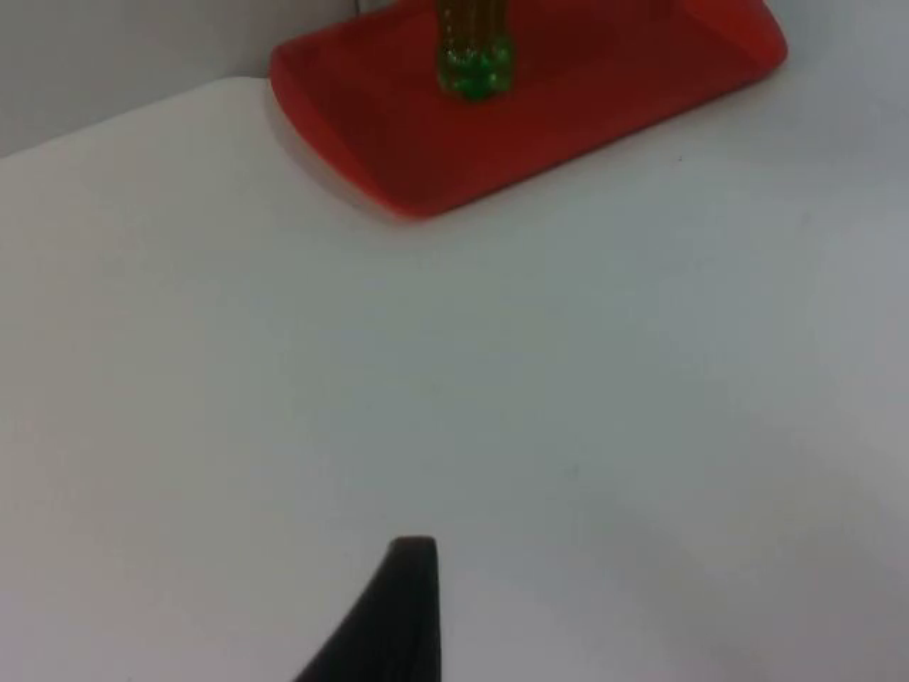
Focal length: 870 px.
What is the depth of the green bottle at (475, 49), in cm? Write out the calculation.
Actual span ≈ 5.7 cm
Edge pixels: (439, 50), (512, 49)
Apparent span = √((512 - 439)² + (50 - 49)²) = 73 px
Distance = focal length · actual span / apparent span = 870 · 5.7 / 73 = 67.9 cm
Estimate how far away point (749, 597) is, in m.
0.417
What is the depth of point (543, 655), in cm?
40.5
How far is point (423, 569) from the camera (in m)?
0.106
